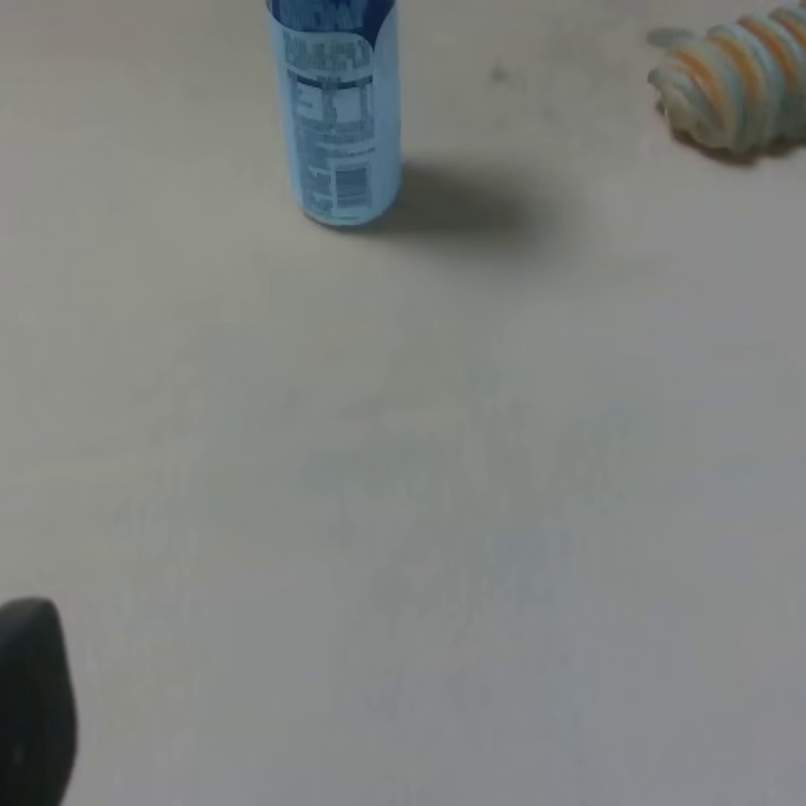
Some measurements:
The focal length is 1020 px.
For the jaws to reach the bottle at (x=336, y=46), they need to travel 3.9 cm left, 5.2 cm up and 28.7 cm forward.
